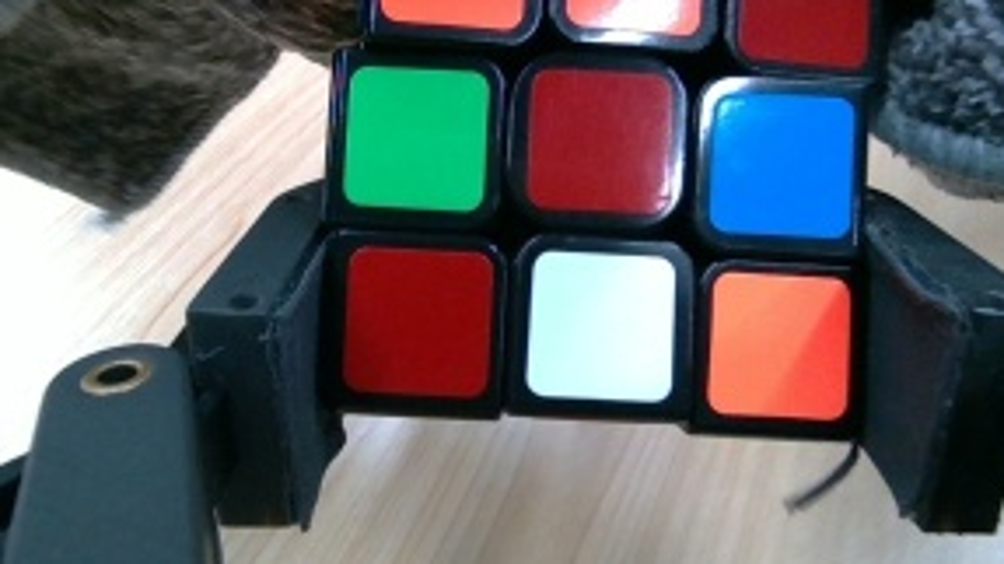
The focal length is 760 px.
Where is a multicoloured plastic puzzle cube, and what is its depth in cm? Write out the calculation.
Location: (606, 78)
Opposite edges: (329, 141), (863, 174)
Apparent size = √((863 − 329)² + (174 − 141)²) = 535 px
Physical size ≈ 6.1 cm
Depth = focal length × physical size / apparent size = 760 × 6.1 / 535 = 8.7 cm
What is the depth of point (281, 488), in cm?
7.7
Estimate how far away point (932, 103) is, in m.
0.097
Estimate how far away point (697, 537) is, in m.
0.177
